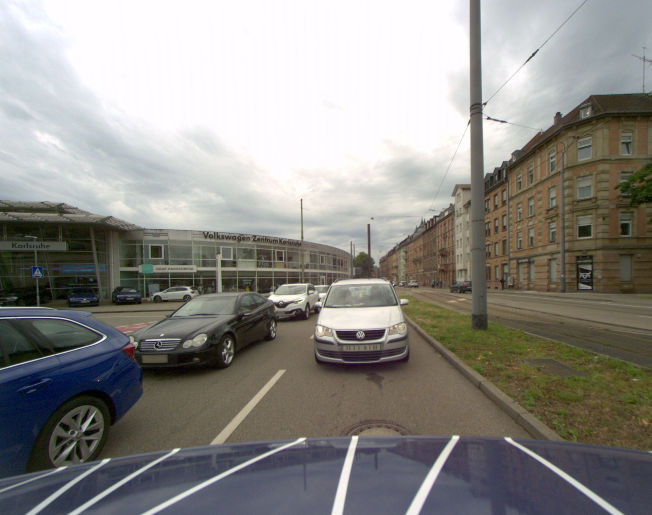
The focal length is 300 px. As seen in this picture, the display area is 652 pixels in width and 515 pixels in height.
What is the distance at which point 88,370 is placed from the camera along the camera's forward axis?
9.39 ft

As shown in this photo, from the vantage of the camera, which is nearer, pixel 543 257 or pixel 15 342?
pixel 15 342

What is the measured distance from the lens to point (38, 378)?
250 cm

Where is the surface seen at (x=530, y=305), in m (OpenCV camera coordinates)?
(12.46, 2.88, 16.68)

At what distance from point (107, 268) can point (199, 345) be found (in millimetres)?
32194

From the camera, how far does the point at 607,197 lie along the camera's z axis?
2389 centimetres

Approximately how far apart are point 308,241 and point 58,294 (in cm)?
2611

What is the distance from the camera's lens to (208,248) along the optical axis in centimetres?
3642

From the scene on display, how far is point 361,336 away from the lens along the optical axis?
4.74 metres

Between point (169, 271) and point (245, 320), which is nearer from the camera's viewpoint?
point (245, 320)

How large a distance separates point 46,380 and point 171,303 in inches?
1124

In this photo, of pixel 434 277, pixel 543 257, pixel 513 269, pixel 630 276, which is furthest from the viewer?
pixel 434 277

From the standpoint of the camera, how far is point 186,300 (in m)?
29.2

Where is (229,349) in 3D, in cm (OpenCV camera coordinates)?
(-182, 178, 578)

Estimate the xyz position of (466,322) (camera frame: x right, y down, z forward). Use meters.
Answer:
(5.05, 2.30, 9.95)

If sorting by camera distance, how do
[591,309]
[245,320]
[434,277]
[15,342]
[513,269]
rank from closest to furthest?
[15,342]
[245,320]
[591,309]
[513,269]
[434,277]

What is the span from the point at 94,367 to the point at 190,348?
2310 millimetres

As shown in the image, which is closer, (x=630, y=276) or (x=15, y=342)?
(x=15, y=342)

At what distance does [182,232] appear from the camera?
32841 millimetres

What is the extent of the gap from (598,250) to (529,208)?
9884mm

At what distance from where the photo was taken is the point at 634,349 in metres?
5.89

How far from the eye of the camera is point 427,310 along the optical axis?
46.4ft

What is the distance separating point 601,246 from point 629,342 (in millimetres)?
23864
